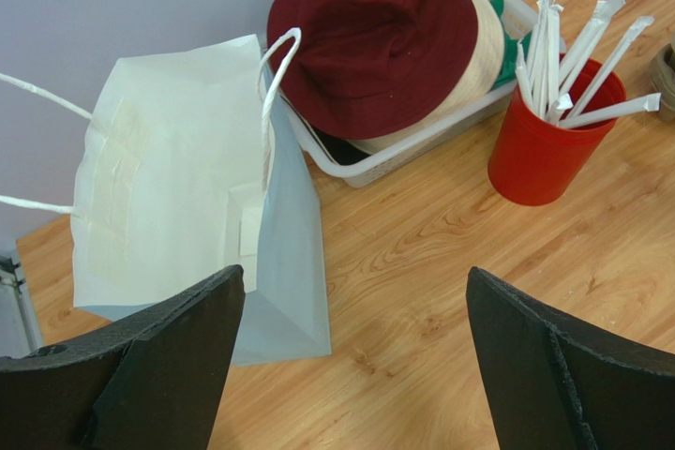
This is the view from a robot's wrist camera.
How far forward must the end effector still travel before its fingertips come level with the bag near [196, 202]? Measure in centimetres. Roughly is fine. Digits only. 22
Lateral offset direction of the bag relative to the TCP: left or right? left
